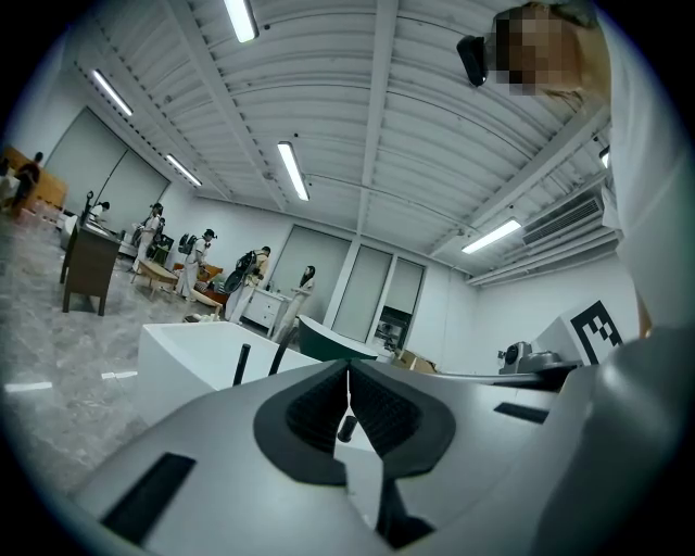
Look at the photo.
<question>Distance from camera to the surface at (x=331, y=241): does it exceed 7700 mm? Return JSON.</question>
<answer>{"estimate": false}</answer>
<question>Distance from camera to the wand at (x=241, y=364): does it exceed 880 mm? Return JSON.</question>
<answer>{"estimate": false}</answer>
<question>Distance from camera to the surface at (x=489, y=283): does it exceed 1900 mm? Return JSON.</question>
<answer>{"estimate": true}</answer>
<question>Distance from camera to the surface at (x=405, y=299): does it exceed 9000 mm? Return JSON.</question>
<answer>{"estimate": false}</answer>
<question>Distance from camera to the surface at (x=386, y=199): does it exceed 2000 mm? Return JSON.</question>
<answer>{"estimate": true}</answer>
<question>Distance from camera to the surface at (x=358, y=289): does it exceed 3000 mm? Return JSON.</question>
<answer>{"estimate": true}</answer>
